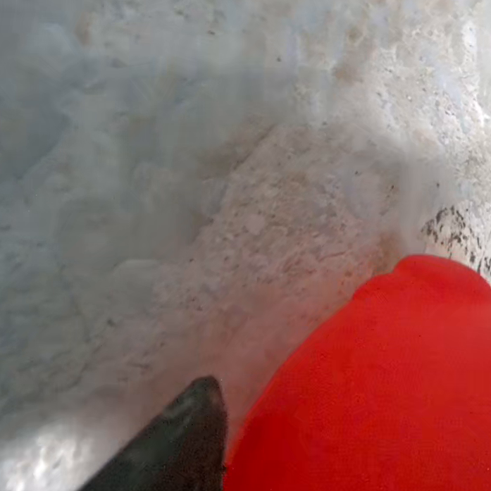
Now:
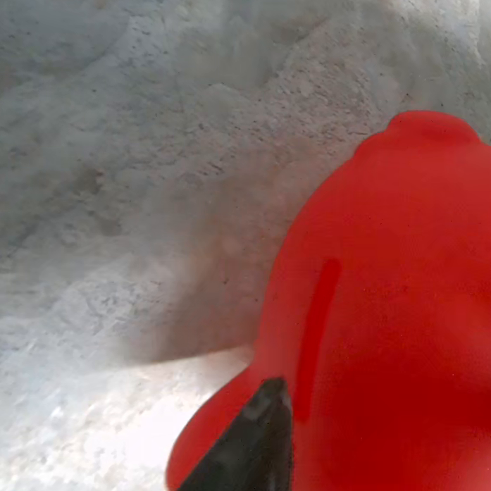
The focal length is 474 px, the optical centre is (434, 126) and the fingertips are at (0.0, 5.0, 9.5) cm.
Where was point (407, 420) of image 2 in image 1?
out of view
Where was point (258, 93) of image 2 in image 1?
[188, 252]
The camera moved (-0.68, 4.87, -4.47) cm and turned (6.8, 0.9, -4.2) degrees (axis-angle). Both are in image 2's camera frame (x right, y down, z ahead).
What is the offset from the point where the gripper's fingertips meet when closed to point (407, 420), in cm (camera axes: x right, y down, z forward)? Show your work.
Match in image 1: out of view, so can't triangulate
Depth ≈ 9.2 cm
Right of the camera ≈ -0.5 cm
Down from the camera ≈ 5.3 cm
Offset = (right, down, depth) − fingertips = (-0.5, 5.3, 9.2) − (0.0, 5.0, 9.5) = (-0.5, 0.3, -0.3) cm
If I closed now, would that point be between the fingertips? yes
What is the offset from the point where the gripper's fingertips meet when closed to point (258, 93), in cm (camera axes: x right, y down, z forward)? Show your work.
Match in image 1: (188, 252)
Lens distortion: small
Corrected for the turn = (188, 252) rotated by (-6.8, -0.9, 4.2) degrees = (158, 296)
Disparity in y = 296 − 93 = 203 px
Pixels from centre = 296 − 126 = 170 px
Depth = (focal length × move down − pixels from centre × move ahead) / disparity = (474 × 4.87 − 170 × (-4.47)) / 203 = (2308.38 − (-759.9)) / 203 = 3068.28 / 203 = 15.1 cm
Right of the camera = (x − centre x) × depth / focal length = (258 − 434) × 15.1 / 474 = -5.6 cm
Down from the camera = (y − centre y) × depth / focal length = (93 − 126) × 15.1 / 474 = -1.1 cm
Offset = (right, down, depth) − fingertips = (-5.6, -1.1, 15.1) − (0.0, 5.0, 9.5) = (-5.6, -6.1, 5.6) cm
If I closed now, would that point be between the fingertips? no
